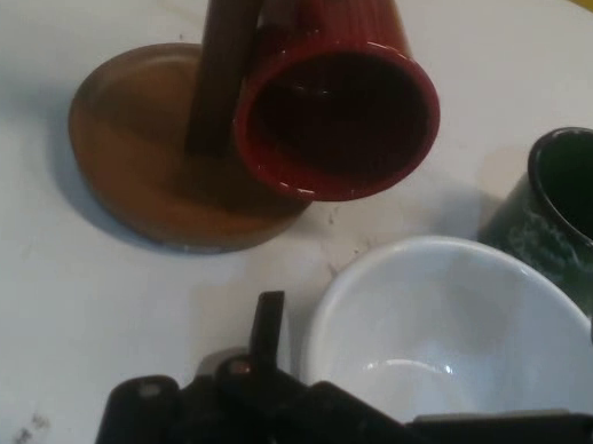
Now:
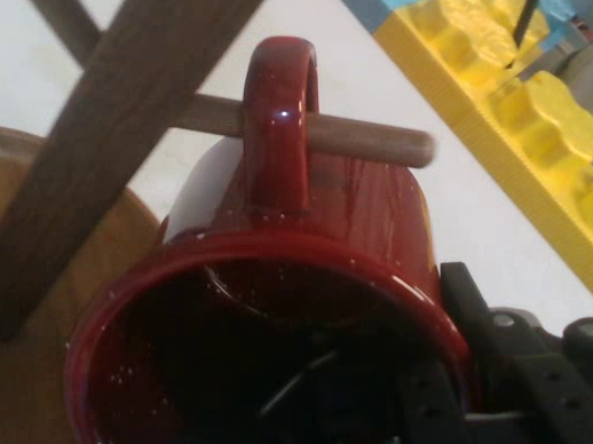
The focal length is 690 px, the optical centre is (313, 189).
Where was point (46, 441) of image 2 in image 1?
[267, 200]
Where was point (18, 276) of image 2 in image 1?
[217, 106]
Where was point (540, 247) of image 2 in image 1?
[561, 5]
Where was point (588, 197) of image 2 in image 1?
out of view
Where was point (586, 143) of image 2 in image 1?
out of view
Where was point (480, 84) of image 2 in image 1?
out of view
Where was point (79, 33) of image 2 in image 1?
out of view
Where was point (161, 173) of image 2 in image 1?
hidden
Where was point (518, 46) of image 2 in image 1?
out of view
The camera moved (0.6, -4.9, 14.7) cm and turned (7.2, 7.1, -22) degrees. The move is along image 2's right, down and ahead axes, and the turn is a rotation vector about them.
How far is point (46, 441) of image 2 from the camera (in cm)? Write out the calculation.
In image 1: (267, 200)
Lens distortion: small
Without the rotation = (267, 200) rotated by (-7.2, -7.1, 22) degrees = (164, 251)
Disparity in y = 251 − 441 = -190 px
Pixels from centre = 251 − 189 = 62 px
Depth = (focal length × move down − pixels from centre × move ahead) / disparity = (690 × (-4.9) − 62 × 14.7) / (-190) = (-3381 − 911.4) / (-190) = -4292.4 / (-190) = 22.6 cm
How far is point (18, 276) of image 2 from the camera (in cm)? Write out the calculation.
In image 1: (217, 106)
Lens distortion: small
Without the rotation = (217, 106) rotated by (-7.2, -7.1, 22) degrees = (154, 144)
Disparity in x = 154 − 18 = 136 px
Pixels from centre = 154 − 313 = -159 px
Depth = (focal length × move right − pixels from centre × move ahead) / disparity = (690 × 0.6 − (-159) × 14.7) / 136 = (414 − (-2337.3)) / 136 = 2751.3 / 136 = 20.2 cm
